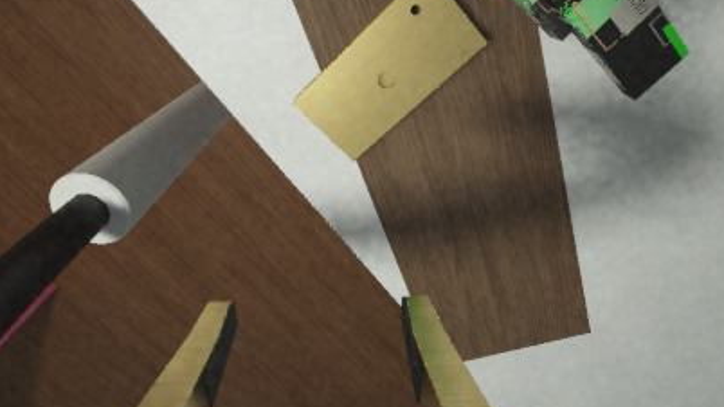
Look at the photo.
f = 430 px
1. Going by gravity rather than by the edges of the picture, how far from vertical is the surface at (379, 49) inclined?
90°
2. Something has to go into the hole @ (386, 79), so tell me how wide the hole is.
0.7in
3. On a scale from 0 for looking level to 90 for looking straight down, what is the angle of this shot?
61°
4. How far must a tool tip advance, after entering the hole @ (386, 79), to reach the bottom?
0.3in
